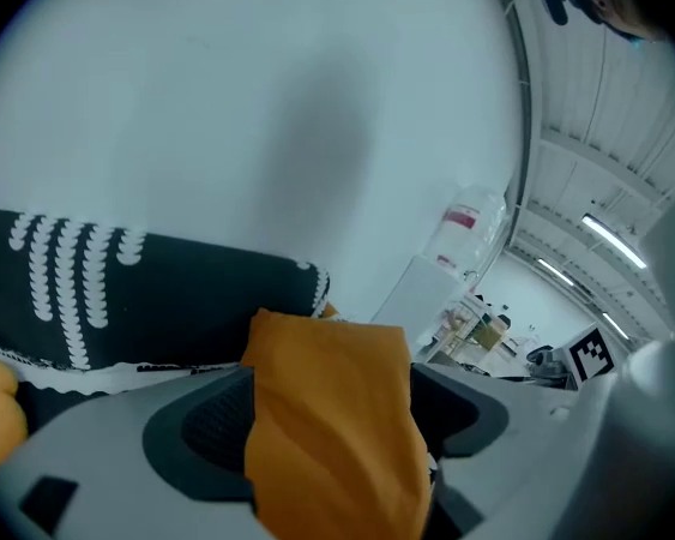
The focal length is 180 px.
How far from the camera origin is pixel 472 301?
1.629 m

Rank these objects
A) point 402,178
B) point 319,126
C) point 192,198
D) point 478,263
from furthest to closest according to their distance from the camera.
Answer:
point 478,263 > point 402,178 > point 319,126 > point 192,198

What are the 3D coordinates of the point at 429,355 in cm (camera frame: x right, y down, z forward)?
(46.0, 42.5, 80.2)

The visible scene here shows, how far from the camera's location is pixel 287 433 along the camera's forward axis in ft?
0.714

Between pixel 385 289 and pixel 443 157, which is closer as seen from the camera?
pixel 443 157

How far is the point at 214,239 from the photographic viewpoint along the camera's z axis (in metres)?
0.371

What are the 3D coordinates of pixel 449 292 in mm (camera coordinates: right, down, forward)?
(548, 107, 816)

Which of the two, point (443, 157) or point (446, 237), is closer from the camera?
point (443, 157)

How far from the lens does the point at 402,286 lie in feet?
3.305

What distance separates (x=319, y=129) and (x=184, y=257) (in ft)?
1.368

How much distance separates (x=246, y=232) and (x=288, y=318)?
0.231m

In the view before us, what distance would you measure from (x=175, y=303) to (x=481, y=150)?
157.1 cm

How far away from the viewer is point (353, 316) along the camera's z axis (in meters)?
0.924

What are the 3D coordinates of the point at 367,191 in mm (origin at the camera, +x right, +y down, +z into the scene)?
(96, -252, 559)

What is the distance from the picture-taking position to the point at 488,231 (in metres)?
0.803

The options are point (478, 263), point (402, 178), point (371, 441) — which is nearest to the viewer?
point (371, 441)

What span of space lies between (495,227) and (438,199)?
37.4 cm

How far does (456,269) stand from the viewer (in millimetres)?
881

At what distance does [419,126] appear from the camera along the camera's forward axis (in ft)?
1.720

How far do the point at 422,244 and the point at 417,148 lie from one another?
52.2 centimetres

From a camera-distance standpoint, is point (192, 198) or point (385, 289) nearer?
point (192, 198)

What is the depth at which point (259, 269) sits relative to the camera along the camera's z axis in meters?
0.431

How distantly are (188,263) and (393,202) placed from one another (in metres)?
0.663
